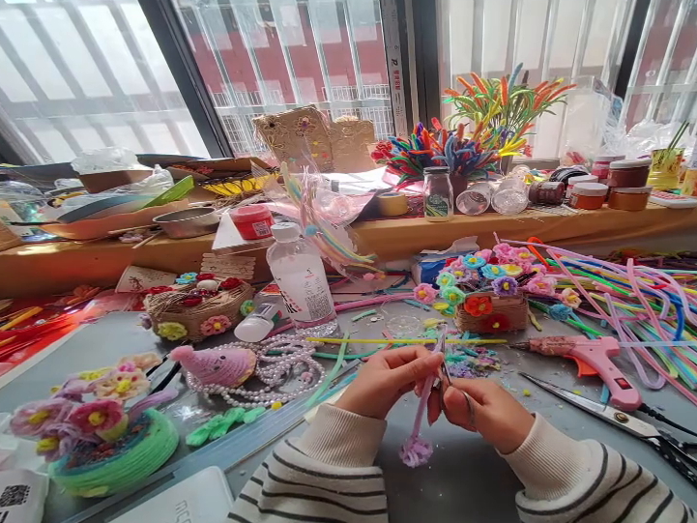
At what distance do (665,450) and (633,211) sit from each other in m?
0.50

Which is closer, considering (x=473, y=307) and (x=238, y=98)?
(x=473, y=307)

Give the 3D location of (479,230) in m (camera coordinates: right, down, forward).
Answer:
(0.236, -0.075, 0.515)

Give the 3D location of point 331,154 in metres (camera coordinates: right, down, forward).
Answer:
(-0.052, -0.495, 1.083)

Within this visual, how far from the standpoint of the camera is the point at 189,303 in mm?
488

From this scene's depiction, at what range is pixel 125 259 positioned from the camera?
67.5 cm

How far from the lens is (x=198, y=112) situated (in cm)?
107.4

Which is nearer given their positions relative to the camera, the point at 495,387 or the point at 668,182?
the point at 495,387

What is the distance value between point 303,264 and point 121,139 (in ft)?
3.88

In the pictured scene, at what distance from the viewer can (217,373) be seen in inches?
15.21

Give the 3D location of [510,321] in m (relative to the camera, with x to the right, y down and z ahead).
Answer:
(0.223, 0.111, 0.391)

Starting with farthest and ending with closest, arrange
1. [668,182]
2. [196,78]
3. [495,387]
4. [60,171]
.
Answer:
[196,78] → [60,171] → [668,182] → [495,387]

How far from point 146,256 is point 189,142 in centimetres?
72.7

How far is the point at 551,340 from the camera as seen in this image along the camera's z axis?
0.35 meters

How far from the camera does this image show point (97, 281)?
0.75 metres

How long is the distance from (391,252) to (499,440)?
410 millimetres

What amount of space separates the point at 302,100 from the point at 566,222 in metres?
1.00

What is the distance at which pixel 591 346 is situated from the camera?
0.32 meters

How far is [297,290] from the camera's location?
41.7 cm

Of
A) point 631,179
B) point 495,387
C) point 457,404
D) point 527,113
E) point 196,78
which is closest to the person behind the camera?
point 457,404

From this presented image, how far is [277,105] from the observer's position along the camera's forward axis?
42.16 inches

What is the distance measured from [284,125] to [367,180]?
17.03 inches
